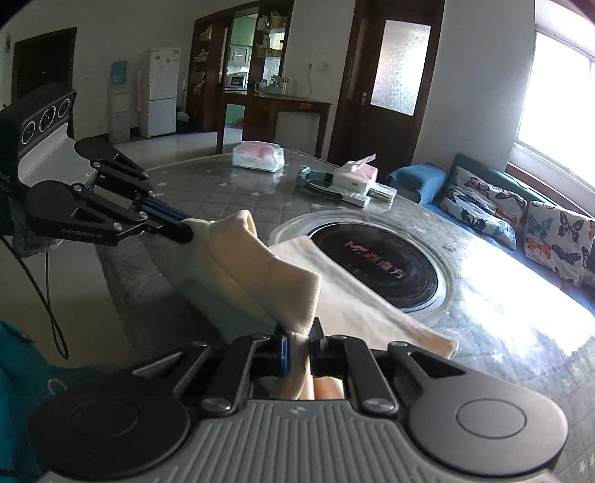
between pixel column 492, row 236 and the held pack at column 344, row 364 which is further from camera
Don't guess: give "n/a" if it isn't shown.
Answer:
n/a
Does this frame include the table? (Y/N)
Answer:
Y
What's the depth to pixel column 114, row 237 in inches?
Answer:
6.8 in
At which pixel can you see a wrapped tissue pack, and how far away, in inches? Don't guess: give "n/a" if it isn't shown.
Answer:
column 259, row 156, 27.0 in
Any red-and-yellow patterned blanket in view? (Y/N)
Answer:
N
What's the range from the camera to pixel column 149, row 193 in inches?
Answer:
8.6 in
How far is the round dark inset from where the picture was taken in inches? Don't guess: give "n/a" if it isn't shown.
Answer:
17.0 in
